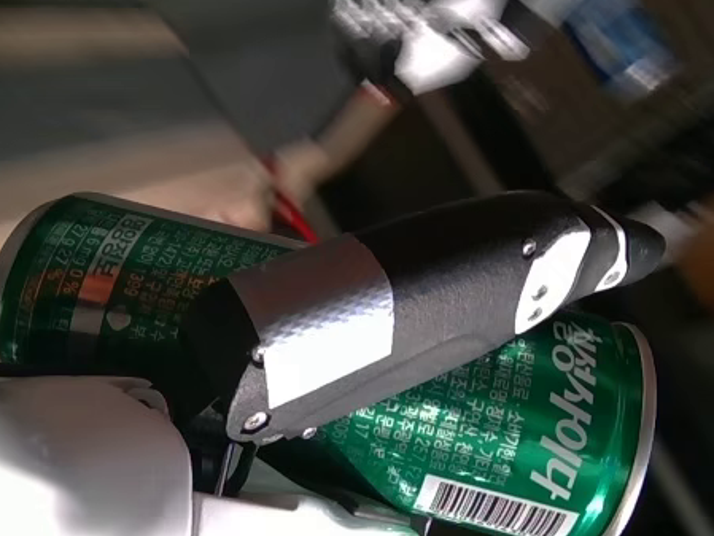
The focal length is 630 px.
How far apart are the spot at (508, 392) and the spot at (2, 34) in real space, point to point (mm)? Digits only.
=> 243
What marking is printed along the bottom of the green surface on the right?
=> It has a barcode of black lines on a white background.
Please tell me the depth of the point seen at (469, 439) as seen from the camera. (Unit: mm) Digits only.
=> 117
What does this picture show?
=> A close view of a black robotic finger with light patches in front of shiny green can surfaces with Korean writing, with a blurry background behind.
Determine the distance from the point seen at (469, 439) to the spot at (477, 419). (Unit: mm) Digits only.
=> 4
What depth does the camera see the spot at (191, 37) at (mm)? Digits only.
=> 336
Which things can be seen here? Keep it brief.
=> Green can surfaces, a black robotic finger, white gripper parts, a blurry background
